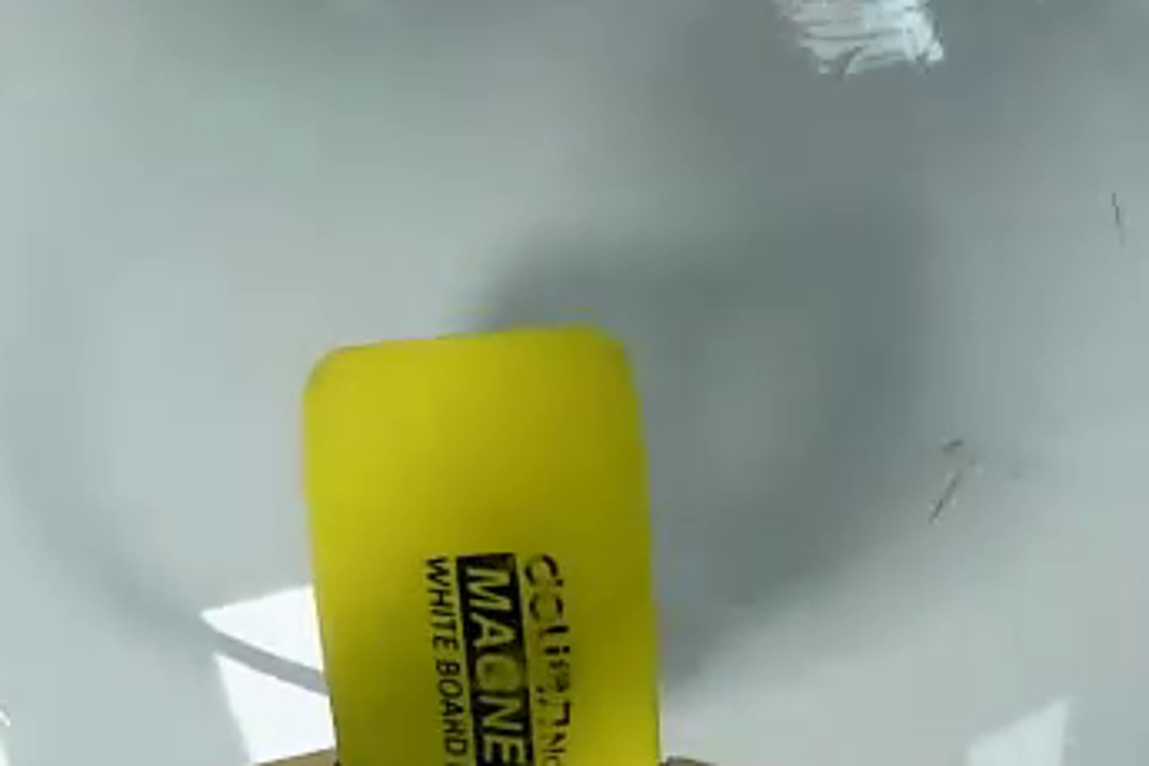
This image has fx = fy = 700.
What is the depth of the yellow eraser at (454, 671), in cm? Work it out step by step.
True span ≈ 4.7 cm
Opposite edges: (328, 681), (653, 657)
Span in the image = √((653 - 328)² + (681 - 657)²) = 326 px
Depth = focal length · true span / span in the image = 700 · 4.7 / 326 = 10.1 cm
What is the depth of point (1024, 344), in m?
0.17
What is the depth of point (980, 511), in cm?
16.8
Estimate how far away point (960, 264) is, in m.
0.17
